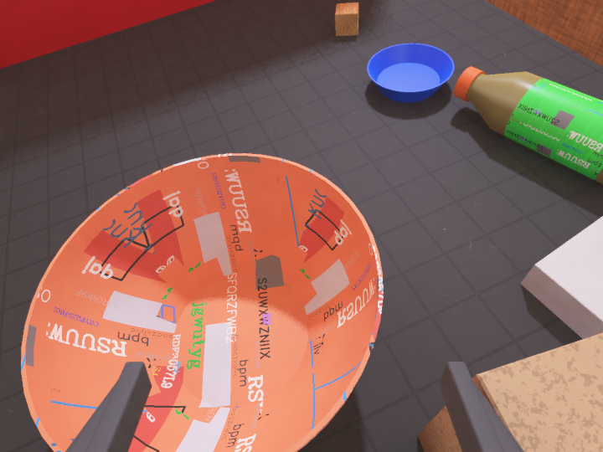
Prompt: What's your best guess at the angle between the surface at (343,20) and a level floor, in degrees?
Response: Roughly 90 degrees.

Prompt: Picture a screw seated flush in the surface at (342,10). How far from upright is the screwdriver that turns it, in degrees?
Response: Roughly 2 degrees.

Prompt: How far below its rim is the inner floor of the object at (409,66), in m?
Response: Roughly 0.017 m.

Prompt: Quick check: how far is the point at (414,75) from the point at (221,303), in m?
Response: Roughly 0.328 m.

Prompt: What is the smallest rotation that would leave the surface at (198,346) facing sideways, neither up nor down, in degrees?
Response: Roughly 90 degrees.

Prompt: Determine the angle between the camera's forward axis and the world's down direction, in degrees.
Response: Roughly 36 degrees.

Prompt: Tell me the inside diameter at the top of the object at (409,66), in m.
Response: Roughly 0.088 m.

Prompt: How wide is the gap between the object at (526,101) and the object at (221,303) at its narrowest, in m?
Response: Roughly 0.198 m.

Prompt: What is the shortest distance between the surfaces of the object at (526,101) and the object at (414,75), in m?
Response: Roughly 0.017 m.

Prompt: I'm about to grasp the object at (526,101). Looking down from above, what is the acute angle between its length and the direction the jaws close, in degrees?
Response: Roughly 49 degrees.

